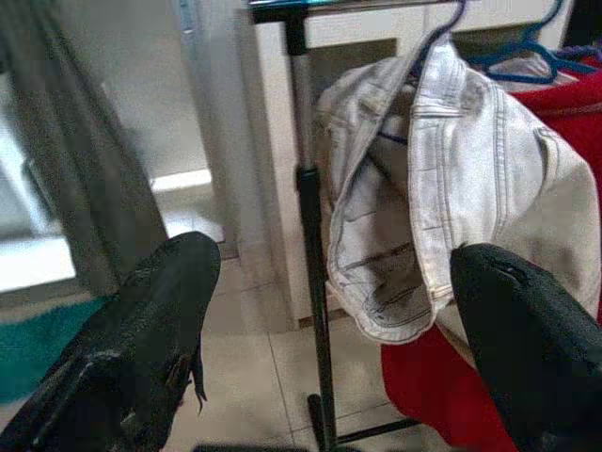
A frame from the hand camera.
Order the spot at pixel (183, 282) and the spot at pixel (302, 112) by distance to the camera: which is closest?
The spot at pixel (183, 282) is closest.
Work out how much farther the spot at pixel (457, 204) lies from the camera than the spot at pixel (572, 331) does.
0.237 meters, approximately.
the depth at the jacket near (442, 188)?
Close to 0.301 meters.
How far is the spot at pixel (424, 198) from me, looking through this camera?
Maybe 0.301 meters.
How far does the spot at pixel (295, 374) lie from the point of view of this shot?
0.984 meters, roughly.
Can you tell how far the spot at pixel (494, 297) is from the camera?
Around 0.080 meters.
